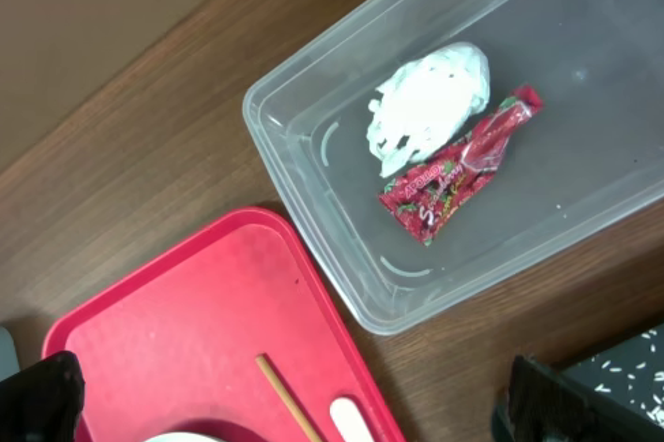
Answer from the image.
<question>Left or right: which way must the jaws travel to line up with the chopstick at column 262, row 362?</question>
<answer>Left</answer>
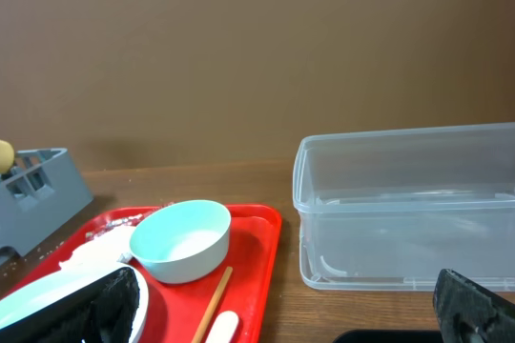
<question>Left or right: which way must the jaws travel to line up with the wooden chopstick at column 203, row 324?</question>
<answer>Left</answer>
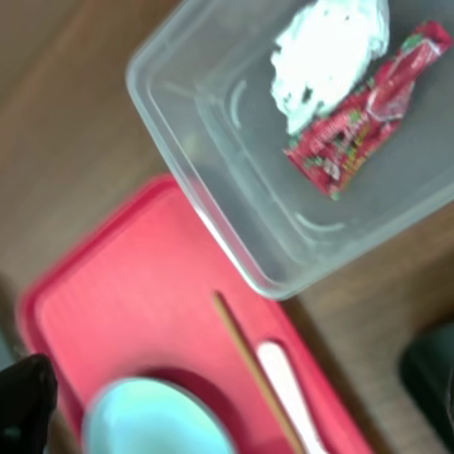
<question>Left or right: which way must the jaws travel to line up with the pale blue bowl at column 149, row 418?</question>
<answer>Left</answer>
